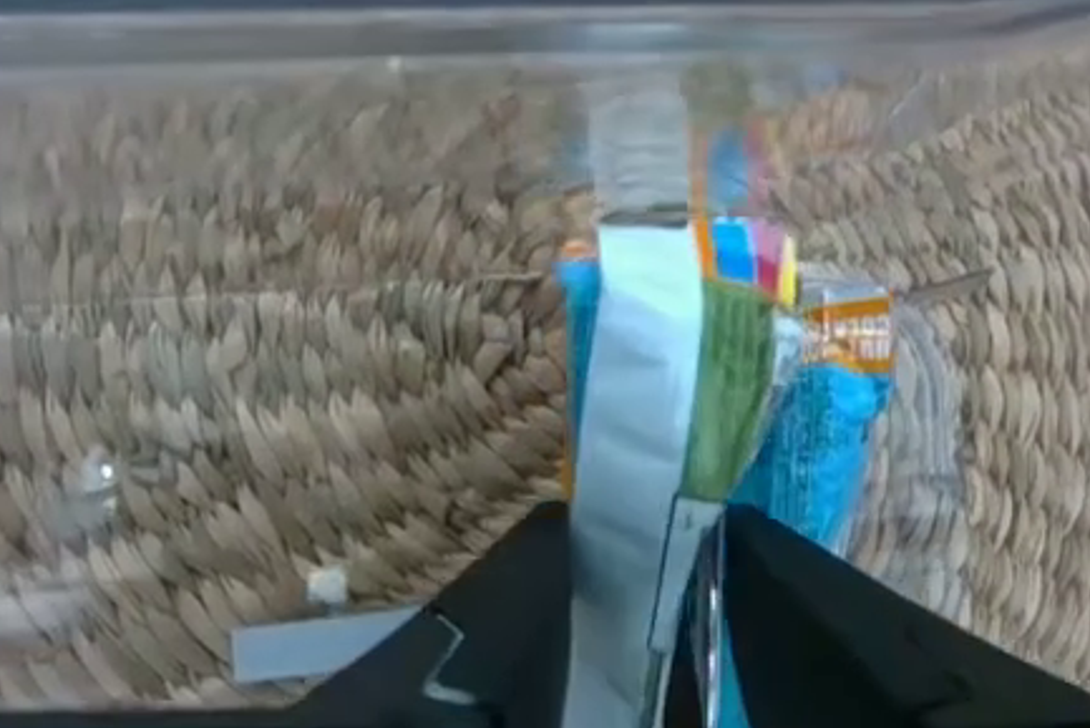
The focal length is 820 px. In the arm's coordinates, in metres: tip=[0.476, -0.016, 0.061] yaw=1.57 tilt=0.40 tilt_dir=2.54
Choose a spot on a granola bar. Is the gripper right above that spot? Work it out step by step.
Granola bar: pixel (648, 366)
Spot straight below the gripper: (648, 537)
Gap right in the picture ≈ -0.003 m
Gap up in the picture ≈ 0.022 m
Picture right, in the arm's axes = (cos(yaw), sin(yaw)) = (cos(1.57), sin(1.57)) = (0.001, 1.000)
Picture up, in the arm's axes = (-sin(yaw), cos(yaw)) = (-1.000, 0.001)
Move = gap right · picture right + gap up · picture up = -0.003 · (0.001, 1.000) + 0.022 · (-1.000, 0.001) = (-0.022, -0.003) m
Target = tip + move = (0.476, -0.016) + (-0.022, -0.003) = (0.454, -0.019) m
Distance to move = √((-0.022)² + (-0.003)²) = 0.022 m
Lined up (within 0.02 m)? 0.022 ≥ 0.02, so no
